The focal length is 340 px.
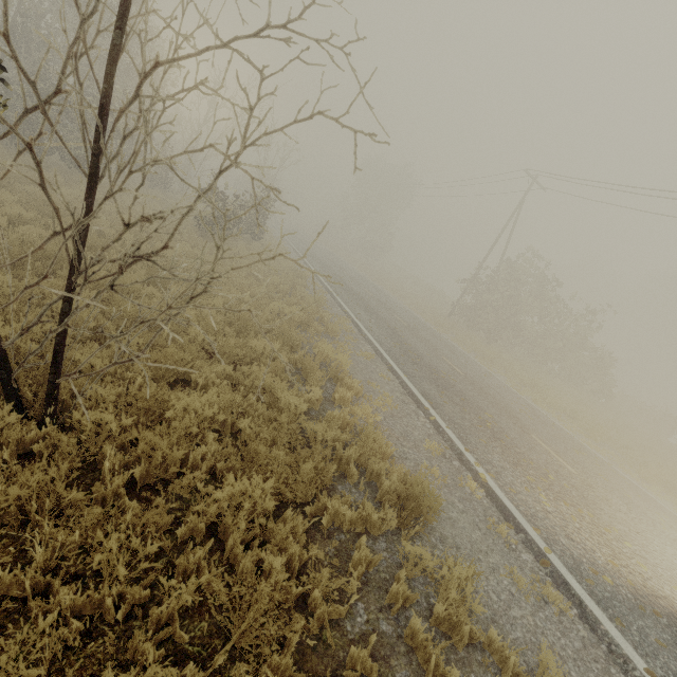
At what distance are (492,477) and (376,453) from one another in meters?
2.81

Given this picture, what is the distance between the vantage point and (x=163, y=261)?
10.3 meters

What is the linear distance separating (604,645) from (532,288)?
78.4 ft

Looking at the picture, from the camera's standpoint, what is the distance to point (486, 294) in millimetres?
25953

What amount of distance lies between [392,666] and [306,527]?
4.93 ft

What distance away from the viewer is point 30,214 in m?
8.80

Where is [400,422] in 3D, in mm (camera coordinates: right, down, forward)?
(1409, 1915, 7707)

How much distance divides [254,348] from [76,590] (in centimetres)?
506

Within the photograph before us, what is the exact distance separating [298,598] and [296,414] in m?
2.78

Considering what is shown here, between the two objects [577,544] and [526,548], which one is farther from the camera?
[577,544]

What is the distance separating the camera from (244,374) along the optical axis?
6.95 metres

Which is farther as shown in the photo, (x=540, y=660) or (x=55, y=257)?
(x=540, y=660)

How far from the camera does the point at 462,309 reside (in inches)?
1046

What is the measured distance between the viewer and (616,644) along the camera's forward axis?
4312mm

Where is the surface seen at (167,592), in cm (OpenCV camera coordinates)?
(-144, 215, 286)

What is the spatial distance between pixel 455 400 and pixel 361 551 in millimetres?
6975

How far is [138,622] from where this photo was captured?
2799 mm

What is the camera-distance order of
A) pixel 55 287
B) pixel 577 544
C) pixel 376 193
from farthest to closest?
pixel 376 193 > pixel 55 287 > pixel 577 544

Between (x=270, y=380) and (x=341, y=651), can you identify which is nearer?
(x=341, y=651)

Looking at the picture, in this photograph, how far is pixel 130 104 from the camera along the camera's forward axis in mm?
2898

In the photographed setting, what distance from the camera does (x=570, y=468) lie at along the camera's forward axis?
347 inches

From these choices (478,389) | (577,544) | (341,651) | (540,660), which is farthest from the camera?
(478,389)
